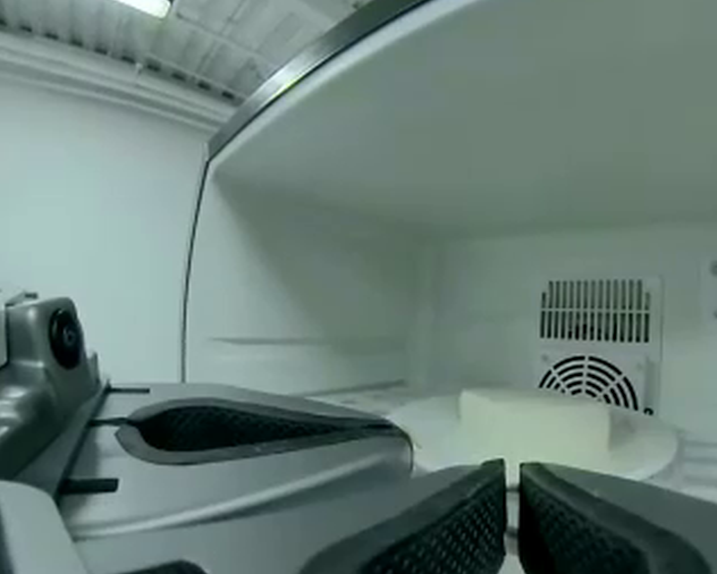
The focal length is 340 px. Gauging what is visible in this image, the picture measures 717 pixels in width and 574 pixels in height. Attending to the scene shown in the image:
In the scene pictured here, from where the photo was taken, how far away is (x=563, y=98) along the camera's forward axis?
10.7cm

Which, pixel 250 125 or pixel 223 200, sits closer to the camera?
pixel 250 125

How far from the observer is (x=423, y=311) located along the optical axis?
36.6cm

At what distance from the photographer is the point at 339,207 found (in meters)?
0.292

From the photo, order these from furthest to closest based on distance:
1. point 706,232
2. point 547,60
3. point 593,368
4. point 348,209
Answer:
point 348,209
point 593,368
point 706,232
point 547,60

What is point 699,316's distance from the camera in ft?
0.530

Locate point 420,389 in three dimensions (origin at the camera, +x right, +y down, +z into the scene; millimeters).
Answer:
(60, 107, 352)

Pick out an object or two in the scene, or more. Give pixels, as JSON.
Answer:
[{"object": "pale block", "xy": [538, 420]}, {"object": "round white plate", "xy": [661, 439]}]

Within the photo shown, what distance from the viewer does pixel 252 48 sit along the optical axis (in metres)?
2.623

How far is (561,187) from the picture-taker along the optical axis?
0.174 meters

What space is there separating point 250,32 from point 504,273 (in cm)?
306.4

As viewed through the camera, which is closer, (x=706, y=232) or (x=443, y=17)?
(x=443, y=17)

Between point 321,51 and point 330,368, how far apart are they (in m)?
0.240

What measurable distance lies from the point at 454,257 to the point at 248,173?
0.203m

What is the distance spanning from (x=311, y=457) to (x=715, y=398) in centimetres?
26.1

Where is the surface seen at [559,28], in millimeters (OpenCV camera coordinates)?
(53, -82, 79)

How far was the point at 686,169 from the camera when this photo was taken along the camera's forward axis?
113 mm

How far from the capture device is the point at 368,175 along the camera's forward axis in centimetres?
22.2
